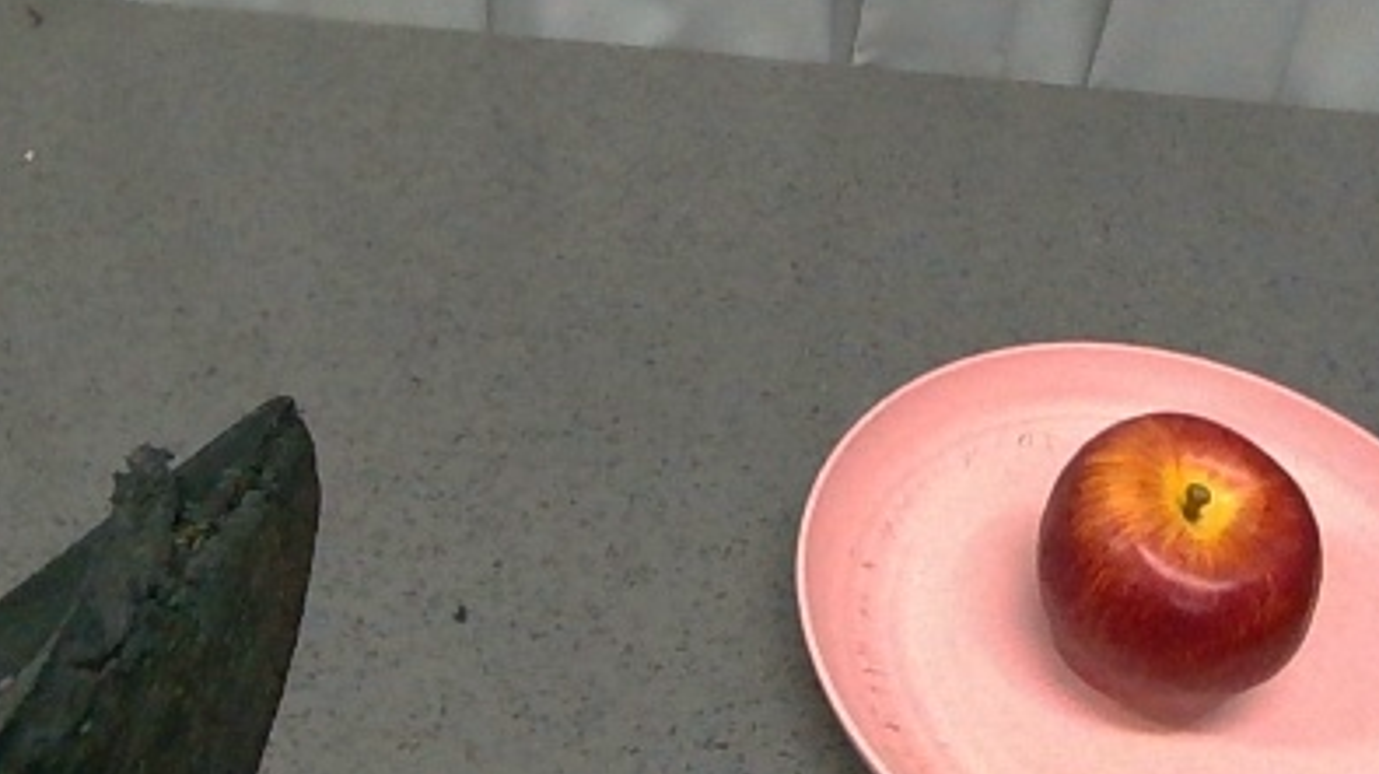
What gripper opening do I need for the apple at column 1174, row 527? about 7.6 cm
